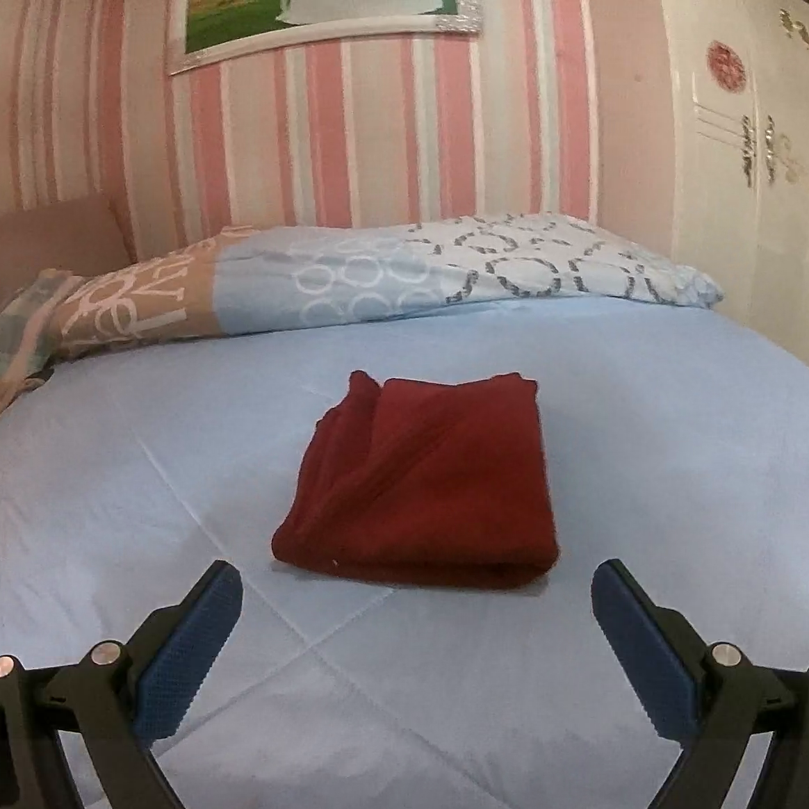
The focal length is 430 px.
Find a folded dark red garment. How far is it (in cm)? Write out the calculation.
Position in the image: (427, 480)
Endpoints: (298, 478), (547, 481)
Span in the image = √((547 − 298)² + (481 − 478)²) = 249 px
True span ≈ 21.1 cm
Depth = focal length × true span / span in the image = 430 × 21.1 / 249 = 36.4 cm
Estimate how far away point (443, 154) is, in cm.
148.2
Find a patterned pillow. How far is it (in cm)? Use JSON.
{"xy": [399, 279], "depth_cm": 85.0}
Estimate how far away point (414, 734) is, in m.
0.217
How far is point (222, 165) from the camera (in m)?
1.429
